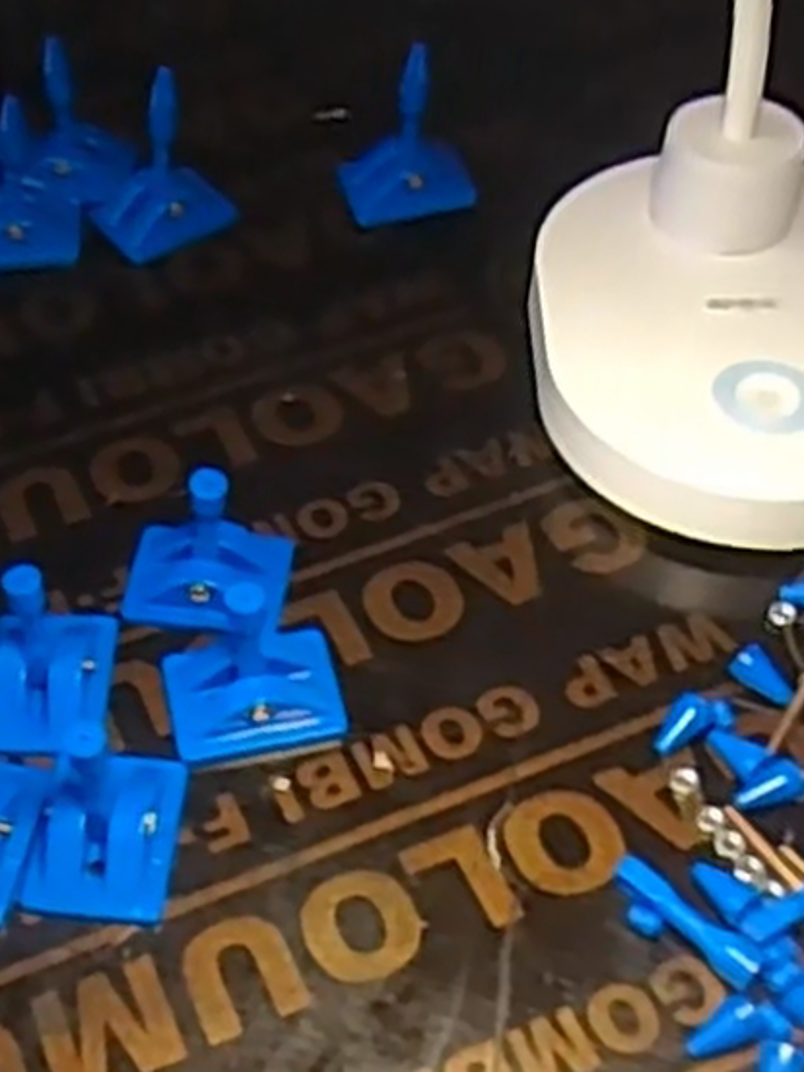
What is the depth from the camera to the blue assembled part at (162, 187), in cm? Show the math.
Edge pixels: (158, 69), (230, 224)
Real span across the line of sight ~ 6.0 cm
Span in pixels = sqrt((230 - 158)**2 + (224 - 69)**2) = 171 px
Focal length ~ 1440 px
Depth = focal length * real span / span in pixels = 1440 * 6.0 / 171 = 50.5 cm
